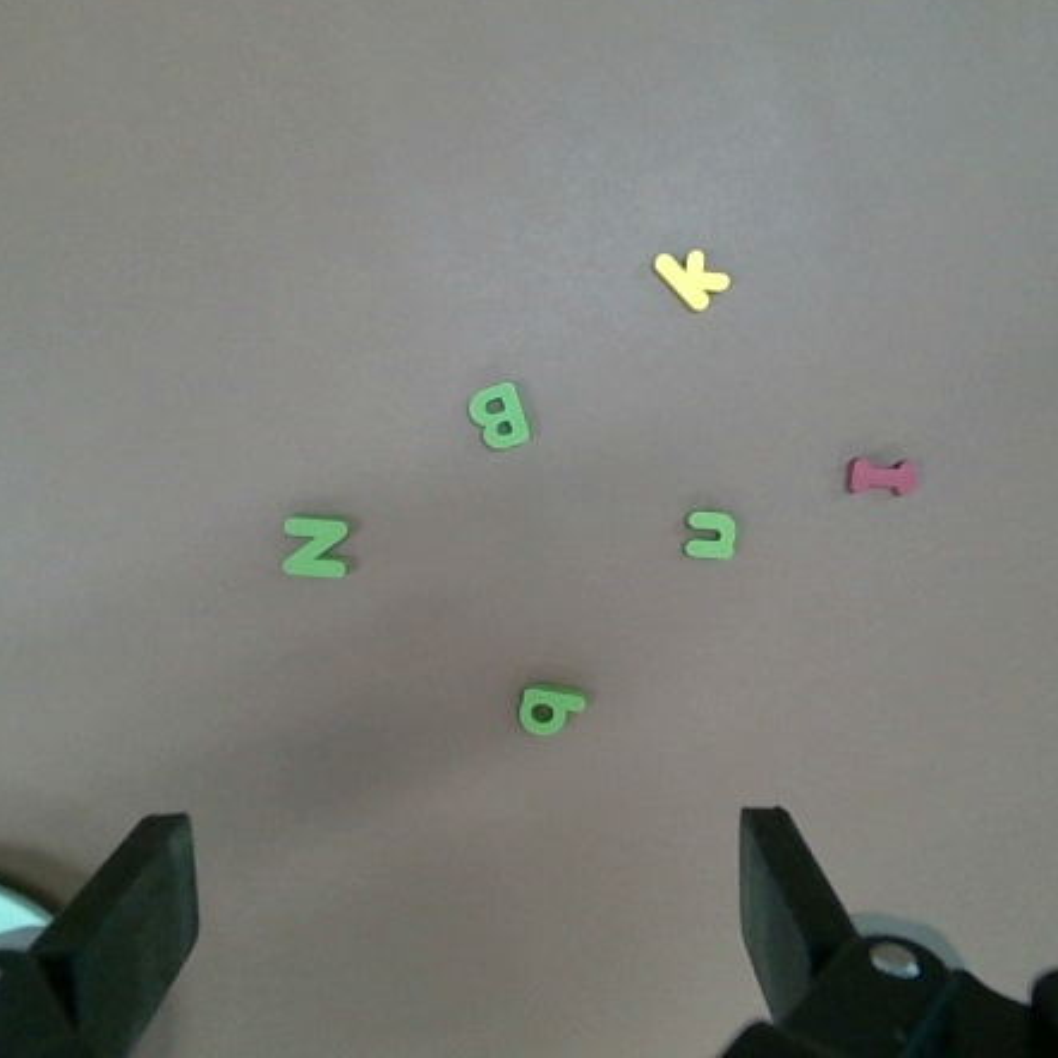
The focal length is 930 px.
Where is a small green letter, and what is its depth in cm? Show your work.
Pixel: (501, 417)
Endpoints: (489, 389), (509, 448)
Size in pixels = √((509 - 489)² + (448 - 389)²) = 62 px
Physical size ≈ 3.1 cm
Distance from the camera = focal length · physical size / size in pixels = 930 · 3.1 / 62 = 46.5 cm
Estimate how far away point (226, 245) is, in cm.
45.0
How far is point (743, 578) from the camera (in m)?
0.472
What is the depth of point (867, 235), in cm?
44.9
